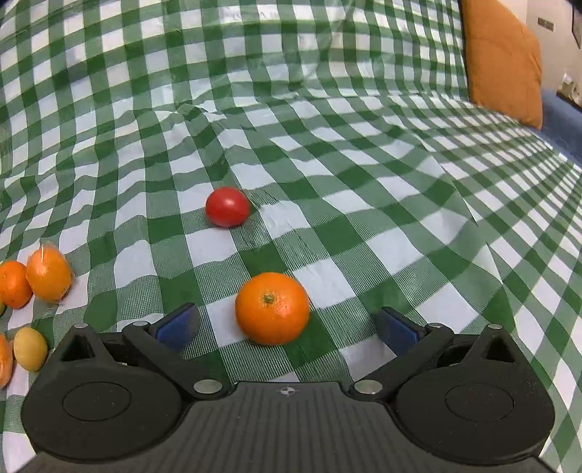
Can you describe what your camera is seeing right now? Several small round fruit-like items in orange, red and yellow rest on a green and white checked cloth, with a black gripper at the bottom of the view and an orange cushion-like object in the top right corner.
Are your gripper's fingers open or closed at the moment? Open
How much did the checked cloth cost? I can't tell the cloth's price from this view.
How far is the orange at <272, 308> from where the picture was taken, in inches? 4.8 inches
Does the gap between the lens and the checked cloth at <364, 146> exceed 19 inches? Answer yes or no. no
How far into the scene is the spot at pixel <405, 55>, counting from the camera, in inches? 16.5 inches
